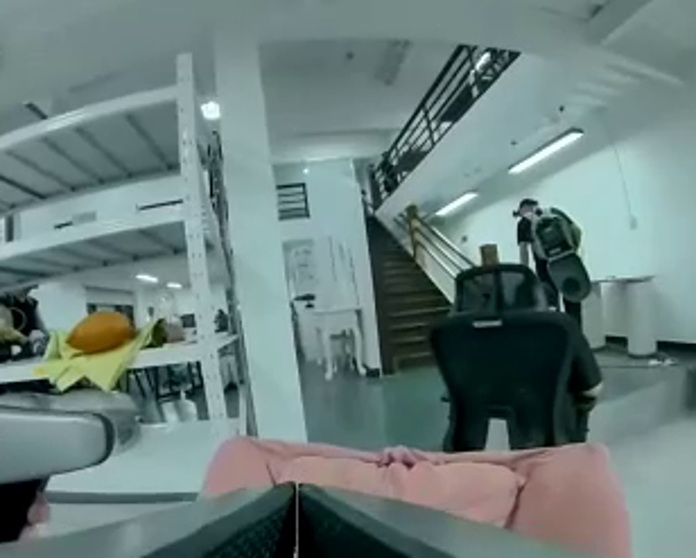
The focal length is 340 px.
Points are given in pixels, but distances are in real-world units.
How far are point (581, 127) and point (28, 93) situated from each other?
16.821ft

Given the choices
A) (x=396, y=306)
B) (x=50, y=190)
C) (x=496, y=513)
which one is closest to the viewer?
(x=496, y=513)

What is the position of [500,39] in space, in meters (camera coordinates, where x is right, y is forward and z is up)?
(1.043, 2.017, 1.615)

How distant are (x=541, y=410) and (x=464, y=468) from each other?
34.63 inches

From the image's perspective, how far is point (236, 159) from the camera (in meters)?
1.463

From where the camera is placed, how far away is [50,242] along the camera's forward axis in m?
0.931

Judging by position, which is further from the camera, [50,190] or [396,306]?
[396,306]

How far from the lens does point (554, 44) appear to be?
2.046 meters

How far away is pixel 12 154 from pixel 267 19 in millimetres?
1466

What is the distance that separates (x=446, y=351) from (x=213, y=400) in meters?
0.866

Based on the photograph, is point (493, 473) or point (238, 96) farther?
point (238, 96)

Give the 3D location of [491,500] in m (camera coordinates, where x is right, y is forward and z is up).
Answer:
(0.205, 0.395, -0.295)

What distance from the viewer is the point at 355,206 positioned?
3699 mm

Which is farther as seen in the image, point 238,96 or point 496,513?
point 238,96

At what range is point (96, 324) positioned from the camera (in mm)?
870

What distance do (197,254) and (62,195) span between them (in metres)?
1.197

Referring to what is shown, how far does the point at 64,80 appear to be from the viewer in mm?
1683

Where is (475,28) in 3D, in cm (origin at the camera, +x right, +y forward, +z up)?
(84.1, 193.1, 161.3)

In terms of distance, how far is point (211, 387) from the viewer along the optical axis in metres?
0.920

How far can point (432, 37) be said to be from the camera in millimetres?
1942

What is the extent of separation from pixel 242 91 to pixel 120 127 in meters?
0.647

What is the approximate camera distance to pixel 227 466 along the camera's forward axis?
1.713ft

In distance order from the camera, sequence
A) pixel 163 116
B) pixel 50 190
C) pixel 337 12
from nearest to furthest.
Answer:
pixel 163 116 → pixel 50 190 → pixel 337 12
